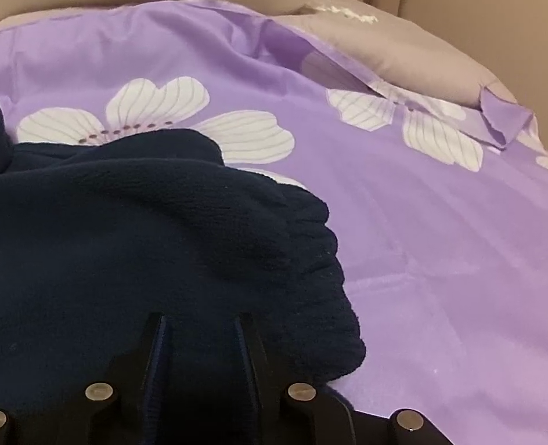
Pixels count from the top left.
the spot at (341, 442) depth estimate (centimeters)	6.2
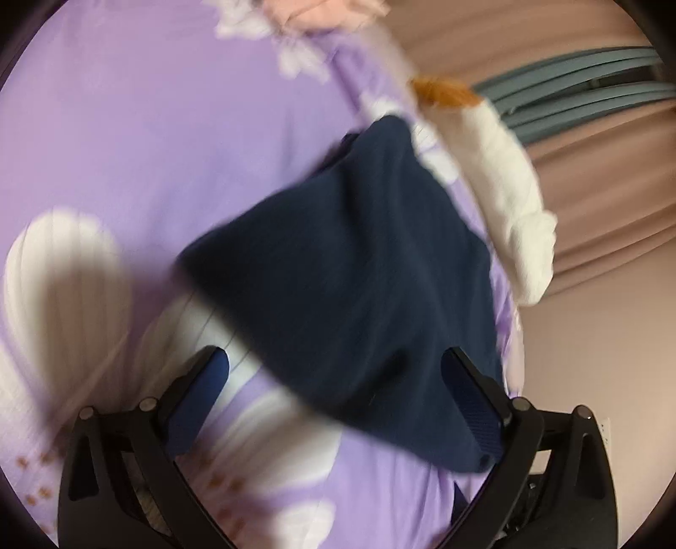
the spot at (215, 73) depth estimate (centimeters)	14.2
